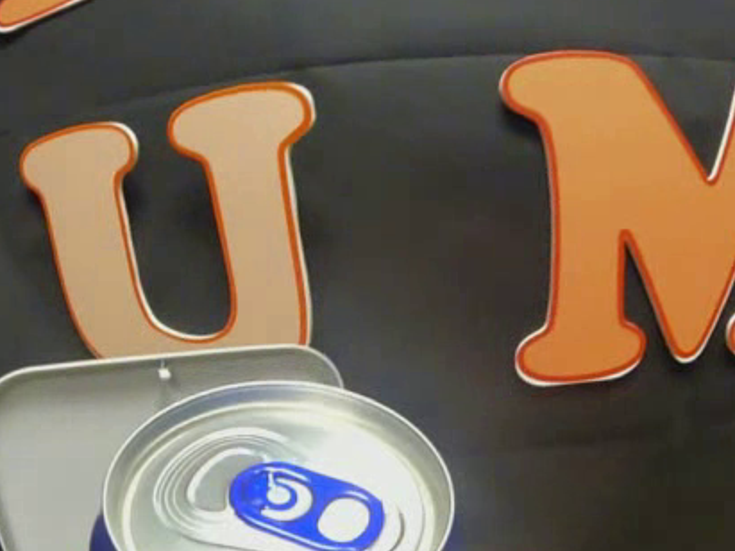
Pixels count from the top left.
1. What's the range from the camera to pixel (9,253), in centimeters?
Estimated at 56.9 cm.
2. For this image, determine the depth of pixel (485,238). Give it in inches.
I'd estimate 20.1 in.
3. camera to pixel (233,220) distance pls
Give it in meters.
Somewhere near 0.508 m.
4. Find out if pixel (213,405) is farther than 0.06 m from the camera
Yes.
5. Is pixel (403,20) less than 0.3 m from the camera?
No.
